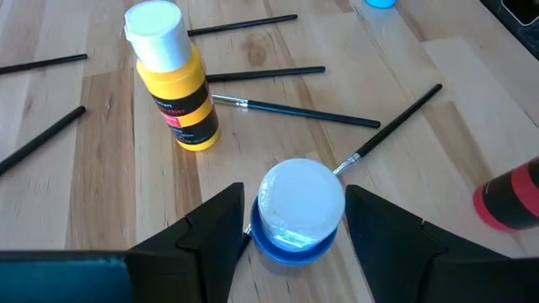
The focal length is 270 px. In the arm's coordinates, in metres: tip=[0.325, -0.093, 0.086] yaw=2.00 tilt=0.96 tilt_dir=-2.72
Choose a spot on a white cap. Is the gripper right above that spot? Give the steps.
White cap: pixel (299, 206)
Where the gripper would land: (296, 201)
Error right in the image ≈ -0.002 m
Error up in the image ≈ -0.013 m
Image right, in the arm's axes = (cos(yaw), sin(yaw)) = (cos(2.00), sin(2.00)) = (-0.416, 0.909)
Image up, in the arm's axes = (-sin(yaw), cos(yaw)) = (-0.909, -0.416)
Move = error right * image right + error up * image up = -0.002 * (-0.416, 0.909) + (-0.013) * (-0.909, -0.416) = (0.013, 0.004) m
Target = tip + move = (0.325, -0.093) + (0.013, 0.004) = (0.338, -0.089) m
Length of the move = sqrt(0.013^2 + 0.004^2) = 0.014 m
Lined up (within 0.02 m)? 0.014 < 0.02, so yes
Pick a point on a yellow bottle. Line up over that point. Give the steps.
Yellow bottle: pixel (173, 84)
Where the gripper would land: (296, 201)
Error right in the image ≈ -0.061 m
Error up in the image ≈ 0.062 m
Image right, in the arm's axes = (cos(yaw), sin(yaw)) = (cos(2.00), sin(2.00)) = (-0.416, 0.909)
Image up, in the arm's axes = (-sin(yaw), cos(yaw)) = (-0.909, -0.416)
Move = error right * image right + error up * image up = -0.061 * (-0.416, 0.909) + 0.062 * (-0.909, -0.416) = (-0.031, -0.081) m
Target = tip + move = (0.325, -0.093) + (-0.031, -0.081) = (0.294, -0.174) m
Length of the move = sqrt((-0.031)^2 + (-0.081)^2) = 0.087 m
Lined up before moving (within 0.02 m)? 0.087 >= 0.02, so no
